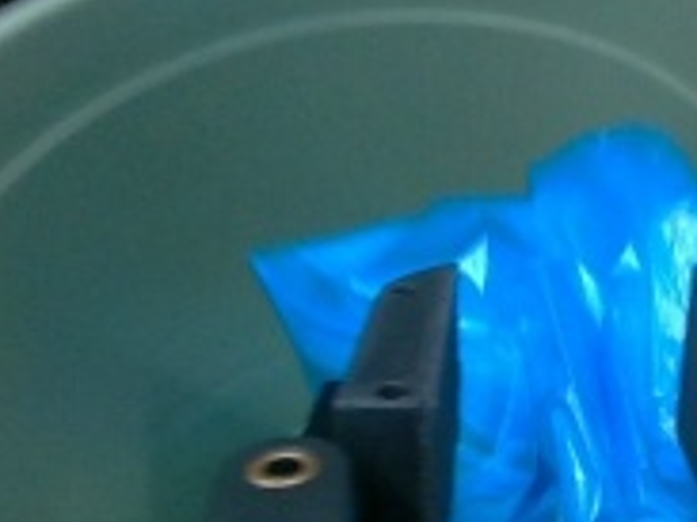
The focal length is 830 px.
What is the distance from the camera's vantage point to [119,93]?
8.93 inches

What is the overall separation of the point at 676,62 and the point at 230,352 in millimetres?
151

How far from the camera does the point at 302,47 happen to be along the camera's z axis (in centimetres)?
24.0

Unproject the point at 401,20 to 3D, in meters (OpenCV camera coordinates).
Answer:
(0.016, -0.068, 0.238)

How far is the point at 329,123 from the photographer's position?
247 millimetres

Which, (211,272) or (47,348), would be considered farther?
(211,272)

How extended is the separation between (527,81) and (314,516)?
19.2 cm

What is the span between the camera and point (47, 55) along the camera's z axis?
21.4cm

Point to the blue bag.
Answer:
(580, 474)

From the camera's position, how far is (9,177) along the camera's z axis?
0.213 metres

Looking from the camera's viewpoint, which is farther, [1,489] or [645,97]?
[645,97]

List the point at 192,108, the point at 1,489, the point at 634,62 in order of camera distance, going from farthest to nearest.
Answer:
1. the point at 192,108
2. the point at 634,62
3. the point at 1,489

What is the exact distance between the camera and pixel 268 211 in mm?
250

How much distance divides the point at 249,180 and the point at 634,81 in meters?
0.111

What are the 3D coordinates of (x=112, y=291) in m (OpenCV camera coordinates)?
(-0.061, 0.008, 0.232)

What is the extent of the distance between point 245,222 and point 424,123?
6.0 centimetres

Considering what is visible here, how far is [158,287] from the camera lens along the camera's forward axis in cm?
24.0

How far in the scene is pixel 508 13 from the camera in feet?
0.758
